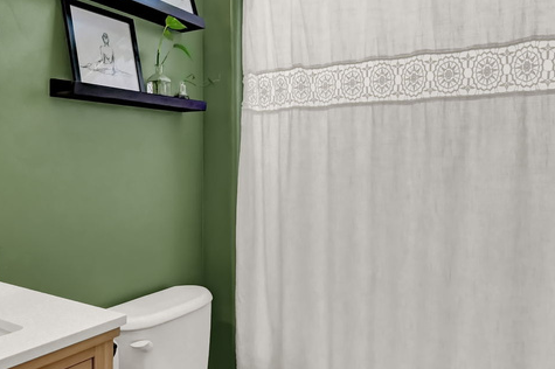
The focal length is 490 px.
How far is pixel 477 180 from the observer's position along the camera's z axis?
5.13 ft

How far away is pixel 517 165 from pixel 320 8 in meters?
0.82

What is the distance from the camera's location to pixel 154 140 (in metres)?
1.73

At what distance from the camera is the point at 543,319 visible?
1.50 meters

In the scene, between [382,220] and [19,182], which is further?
[382,220]

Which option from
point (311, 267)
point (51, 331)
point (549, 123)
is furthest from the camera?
point (311, 267)

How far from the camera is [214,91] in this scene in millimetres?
1971

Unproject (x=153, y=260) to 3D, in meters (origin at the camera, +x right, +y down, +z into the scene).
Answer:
(-0.45, 0.28, 1.73)

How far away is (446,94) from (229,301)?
43.0 inches

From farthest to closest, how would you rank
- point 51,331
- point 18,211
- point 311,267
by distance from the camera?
1. point 311,267
2. point 18,211
3. point 51,331

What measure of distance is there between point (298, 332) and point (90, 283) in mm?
768

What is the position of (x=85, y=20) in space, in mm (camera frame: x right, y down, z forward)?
(-587, -498, 1426)

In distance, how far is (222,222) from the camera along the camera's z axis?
1.96 m

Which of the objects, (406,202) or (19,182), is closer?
(19,182)

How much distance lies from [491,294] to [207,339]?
891 mm

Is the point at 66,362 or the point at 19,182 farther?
the point at 19,182

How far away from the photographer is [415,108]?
64.2 inches

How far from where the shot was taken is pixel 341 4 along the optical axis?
1.73 metres

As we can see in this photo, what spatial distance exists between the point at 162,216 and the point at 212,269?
0.35 meters

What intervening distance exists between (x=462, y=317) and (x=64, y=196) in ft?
4.10

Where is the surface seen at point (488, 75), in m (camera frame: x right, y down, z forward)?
(0.61, -0.32, 1.54)

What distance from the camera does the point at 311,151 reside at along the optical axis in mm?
1782

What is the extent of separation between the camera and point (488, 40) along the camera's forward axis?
1538 mm
